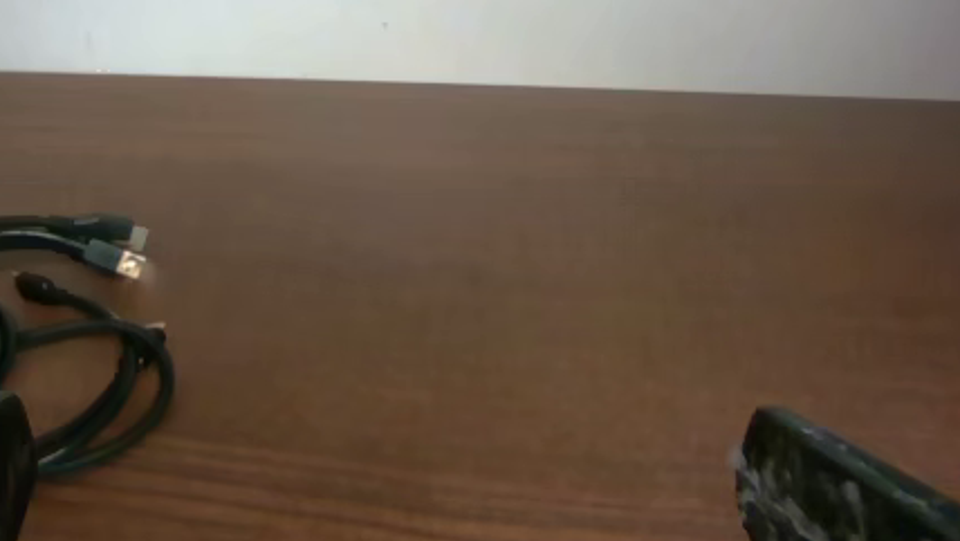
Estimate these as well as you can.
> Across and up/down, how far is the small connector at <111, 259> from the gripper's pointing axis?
Left 15 centimeters, down 13 centimeters.
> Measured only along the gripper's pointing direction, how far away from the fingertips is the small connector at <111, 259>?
26 centimeters.
